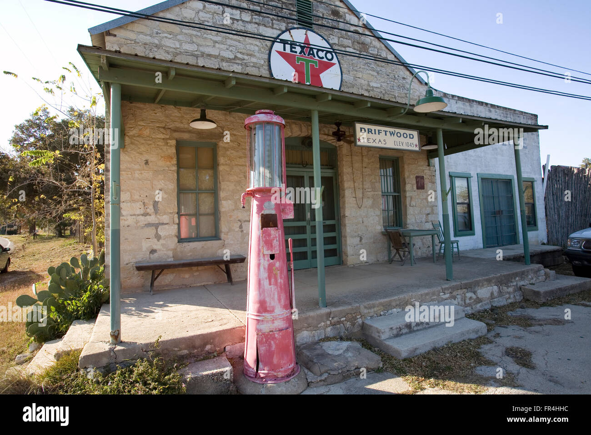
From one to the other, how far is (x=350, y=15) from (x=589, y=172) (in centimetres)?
1064

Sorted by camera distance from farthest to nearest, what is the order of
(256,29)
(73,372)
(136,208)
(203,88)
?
1. (256,29)
2. (136,208)
3. (203,88)
4. (73,372)

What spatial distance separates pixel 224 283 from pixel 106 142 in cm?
302

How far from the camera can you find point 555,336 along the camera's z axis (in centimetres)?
471

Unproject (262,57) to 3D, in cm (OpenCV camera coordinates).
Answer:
(-66, -322, 682)

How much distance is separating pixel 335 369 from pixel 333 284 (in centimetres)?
235

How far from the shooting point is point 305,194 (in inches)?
295

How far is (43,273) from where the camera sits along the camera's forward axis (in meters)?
10.4

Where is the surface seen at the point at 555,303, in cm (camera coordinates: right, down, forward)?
(485, 160, 631)

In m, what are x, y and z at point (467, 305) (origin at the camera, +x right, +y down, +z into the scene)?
(2.92, 1.49, 5.75)

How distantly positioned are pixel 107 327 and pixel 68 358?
566mm

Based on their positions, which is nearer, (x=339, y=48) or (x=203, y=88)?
(x=203, y=88)

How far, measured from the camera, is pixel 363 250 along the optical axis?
7.85 meters

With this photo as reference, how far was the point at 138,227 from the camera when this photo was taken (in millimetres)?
5629

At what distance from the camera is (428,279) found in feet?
19.6

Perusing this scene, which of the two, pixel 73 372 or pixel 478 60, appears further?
pixel 478 60

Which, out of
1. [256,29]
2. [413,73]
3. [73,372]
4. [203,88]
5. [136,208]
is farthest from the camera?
[413,73]

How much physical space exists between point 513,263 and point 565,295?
105cm

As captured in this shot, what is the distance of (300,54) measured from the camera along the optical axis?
7211 mm

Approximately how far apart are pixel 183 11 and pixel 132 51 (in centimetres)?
128

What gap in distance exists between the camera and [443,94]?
9781 mm

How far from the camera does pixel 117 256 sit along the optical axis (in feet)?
11.9
